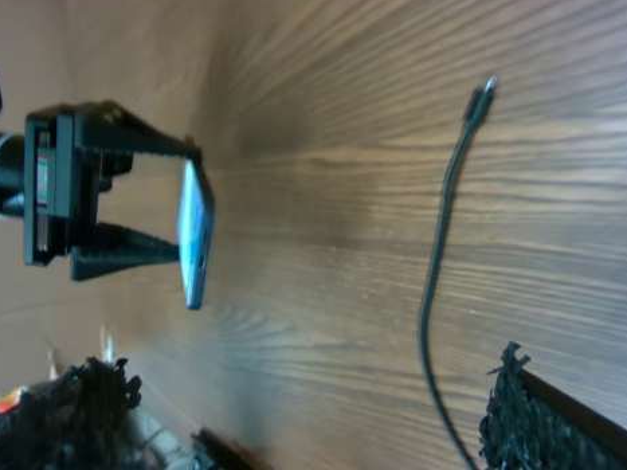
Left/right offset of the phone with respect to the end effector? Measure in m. 0.066m left.
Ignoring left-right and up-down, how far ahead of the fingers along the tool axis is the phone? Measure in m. Around 0.158m.
